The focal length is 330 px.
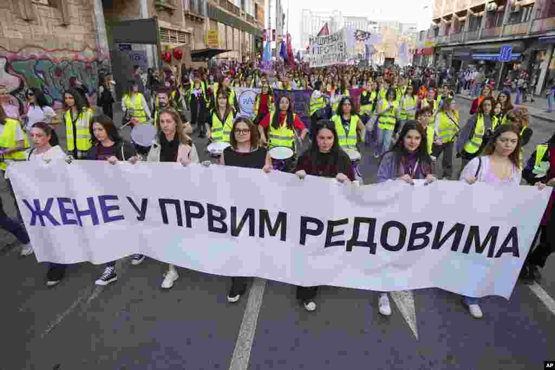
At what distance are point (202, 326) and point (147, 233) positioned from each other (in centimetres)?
110

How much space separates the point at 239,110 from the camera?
31.4 ft

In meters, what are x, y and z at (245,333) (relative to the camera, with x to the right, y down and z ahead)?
(-0.28, 1.32, 2.96)

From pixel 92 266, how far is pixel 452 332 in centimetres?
385

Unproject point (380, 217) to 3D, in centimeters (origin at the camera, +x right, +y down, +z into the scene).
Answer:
(90, 28, 292)

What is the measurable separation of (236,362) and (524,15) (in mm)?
40234

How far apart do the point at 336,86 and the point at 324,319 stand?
32.0ft

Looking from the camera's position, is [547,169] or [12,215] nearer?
[547,169]

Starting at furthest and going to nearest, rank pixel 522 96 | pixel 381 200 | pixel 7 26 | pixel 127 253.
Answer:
1. pixel 522 96
2. pixel 7 26
3. pixel 127 253
4. pixel 381 200

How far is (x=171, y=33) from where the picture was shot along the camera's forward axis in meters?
23.4

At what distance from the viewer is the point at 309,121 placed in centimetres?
937

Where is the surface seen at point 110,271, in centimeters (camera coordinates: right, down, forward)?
(-180, 93, 358)

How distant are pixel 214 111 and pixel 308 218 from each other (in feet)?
12.7

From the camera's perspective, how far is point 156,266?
391 centimetres

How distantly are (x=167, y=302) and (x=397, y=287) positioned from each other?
7.33ft

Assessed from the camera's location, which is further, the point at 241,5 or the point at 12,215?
the point at 241,5

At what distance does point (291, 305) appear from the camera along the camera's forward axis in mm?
3299

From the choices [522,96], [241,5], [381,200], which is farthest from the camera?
[241,5]

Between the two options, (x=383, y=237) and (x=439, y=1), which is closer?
(x=383, y=237)

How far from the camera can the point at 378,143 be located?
8070 millimetres

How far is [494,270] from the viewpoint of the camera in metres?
3.07

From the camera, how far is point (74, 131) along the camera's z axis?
4621 millimetres

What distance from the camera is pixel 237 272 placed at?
327 cm
